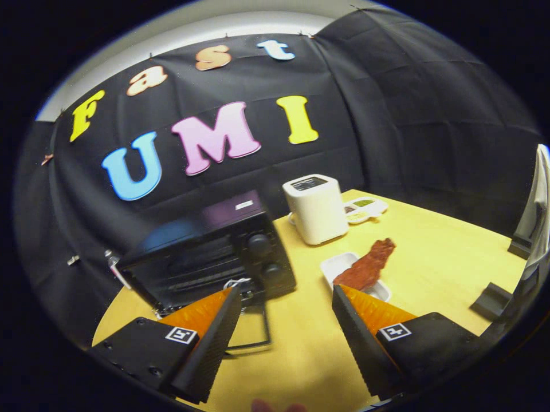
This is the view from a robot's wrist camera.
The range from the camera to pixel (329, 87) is 88.3 cm.
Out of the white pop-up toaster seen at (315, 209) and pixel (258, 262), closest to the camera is pixel (258, 262).
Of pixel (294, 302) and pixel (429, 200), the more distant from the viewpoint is pixel (429, 200).
